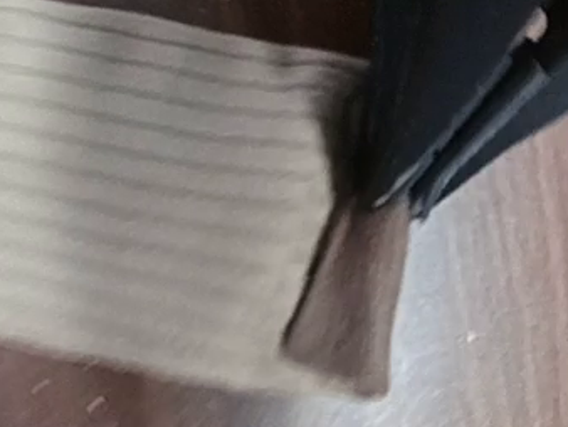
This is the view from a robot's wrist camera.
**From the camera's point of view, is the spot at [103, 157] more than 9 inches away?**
no

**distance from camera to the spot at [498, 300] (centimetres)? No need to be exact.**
approx. 16 centimetres

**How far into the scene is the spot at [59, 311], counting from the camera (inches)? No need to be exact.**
approx. 5 inches

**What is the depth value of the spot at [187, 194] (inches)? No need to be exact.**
approx. 5 inches

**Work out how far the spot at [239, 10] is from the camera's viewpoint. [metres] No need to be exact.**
approx. 0.14 metres

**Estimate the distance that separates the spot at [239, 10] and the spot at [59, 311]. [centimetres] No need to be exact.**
approx. 9 centimetres

